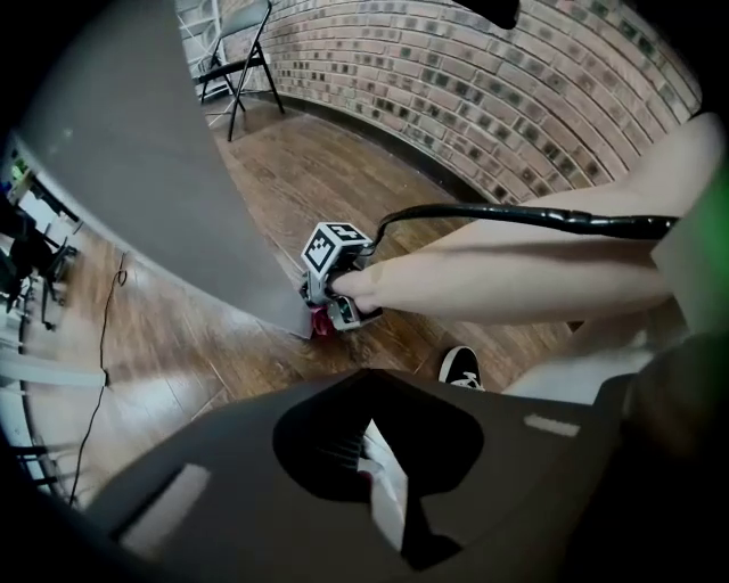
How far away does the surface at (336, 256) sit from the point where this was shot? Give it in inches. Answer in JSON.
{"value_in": 9.2}
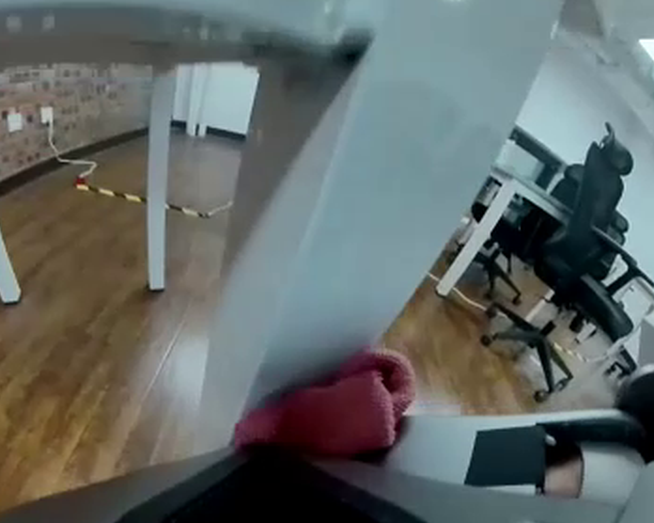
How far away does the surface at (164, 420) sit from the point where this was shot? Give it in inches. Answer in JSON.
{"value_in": 20.2}
